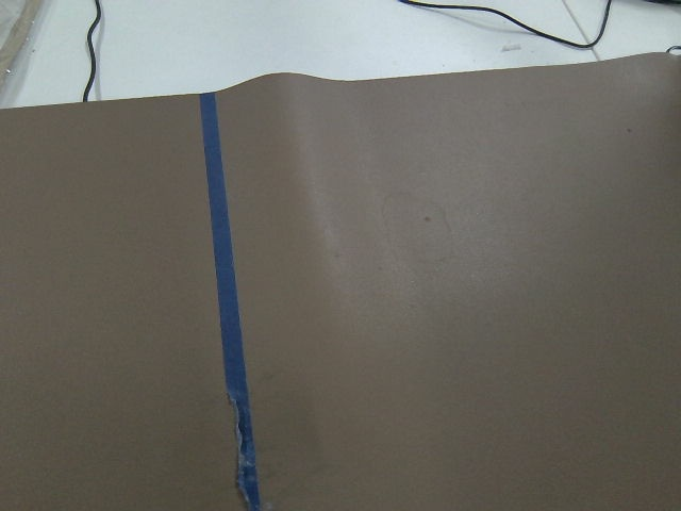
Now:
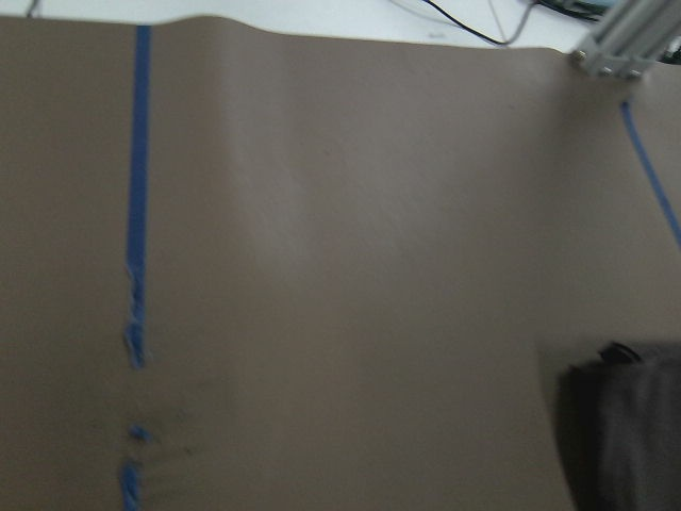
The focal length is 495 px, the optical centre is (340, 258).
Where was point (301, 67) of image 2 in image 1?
[382, 117]
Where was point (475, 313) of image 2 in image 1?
[631, 401]
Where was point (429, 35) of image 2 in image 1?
[503, 50]
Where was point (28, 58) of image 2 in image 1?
[90, 148]
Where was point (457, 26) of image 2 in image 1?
[531, 33]
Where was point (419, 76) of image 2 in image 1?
[516, 108]
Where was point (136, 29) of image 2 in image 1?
[199, 98]
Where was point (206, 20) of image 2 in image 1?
[273, 79]
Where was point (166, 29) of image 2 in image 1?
[231, 94]
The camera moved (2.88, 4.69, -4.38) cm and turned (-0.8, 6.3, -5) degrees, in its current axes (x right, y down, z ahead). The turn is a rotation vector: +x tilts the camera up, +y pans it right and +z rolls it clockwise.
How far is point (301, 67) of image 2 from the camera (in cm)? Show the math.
Same point in image 1: (382, 117)
Lens distortion: small
Corrected for the turn = (382, 117) rotated by (0.8, -6.3, 5) degrees = (340, 112)
Parallax in y = 112 - 67 = 45 px
Pixels from centre = 112 - 258 = -146 px
Depth = (focal length · move down - pixels from centre · move ahead) / parallax = (495 · 4.69 - (-146) · (-4.38)) / 45 = (2321.55 - 639.48) / 45 = 1682.07 / 45 = 37.4 cm
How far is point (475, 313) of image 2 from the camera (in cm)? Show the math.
Same point in image 1: (631, 401)
Lens distortion: small
Corrected for the turn = (631, 401) rotated by (0.8, -6.3, 5) degrees = (549, 407)
Parallax in y = 407 - 313 = 94 px
Pixels from centre = 407 - 258 = 149 px
Depth = (focal length · move down - pixels from centre · move ahead) / parallax = (495 · 4.69 - 149 · (-4.38)) / 94 = (2321.55 - (-652.62)) / 94 = 2974.17 / 94 = 31.6 cm
